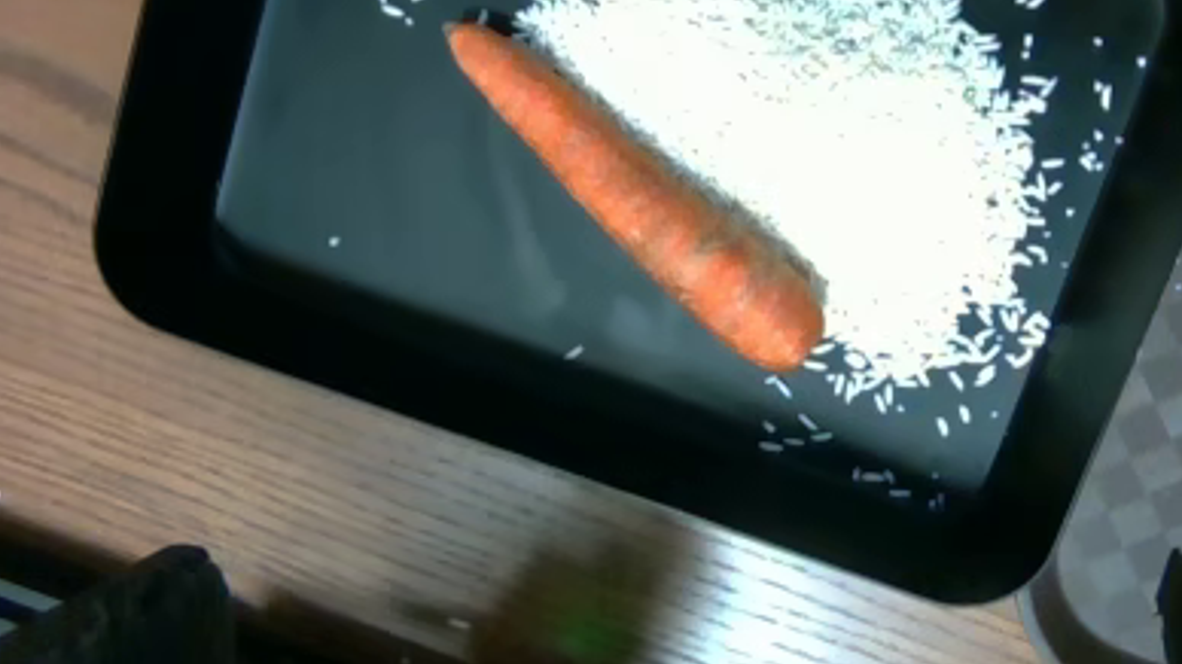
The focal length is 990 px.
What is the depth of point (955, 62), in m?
0.276
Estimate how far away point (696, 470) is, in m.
0.290
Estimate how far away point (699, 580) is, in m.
0.307
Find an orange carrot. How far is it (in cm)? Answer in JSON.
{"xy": [720, 269], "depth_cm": 26.8}
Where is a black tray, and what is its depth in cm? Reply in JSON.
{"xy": [312, 239], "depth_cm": 30.3}
